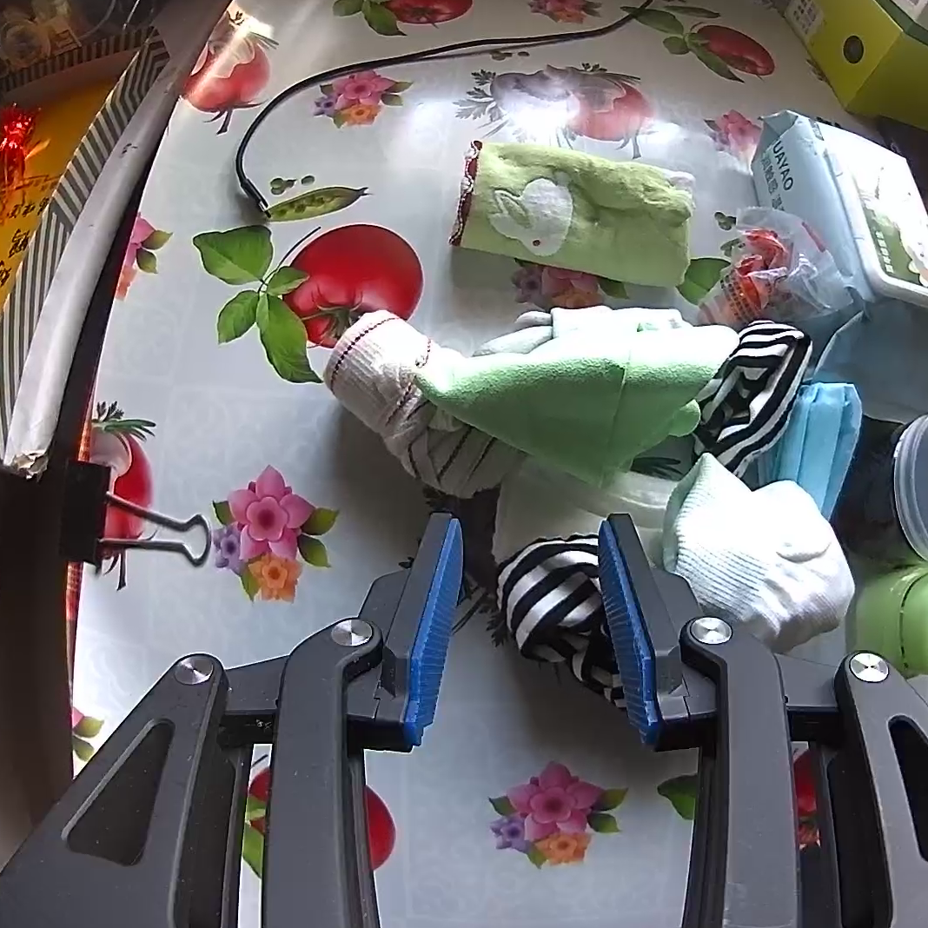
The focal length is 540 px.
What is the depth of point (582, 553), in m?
0.175
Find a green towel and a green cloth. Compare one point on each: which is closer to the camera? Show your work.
Green towel: pixel (551, 205), depth: about 23.0 cm
Green cloth: pixel (584, 401), depth: about 17.3 cm
Comparison: 17.3 < 23.0
Answer: green cloth
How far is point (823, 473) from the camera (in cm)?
19.4
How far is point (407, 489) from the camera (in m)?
0.219
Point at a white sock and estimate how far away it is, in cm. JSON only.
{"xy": [758, 558], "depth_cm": 16.2}
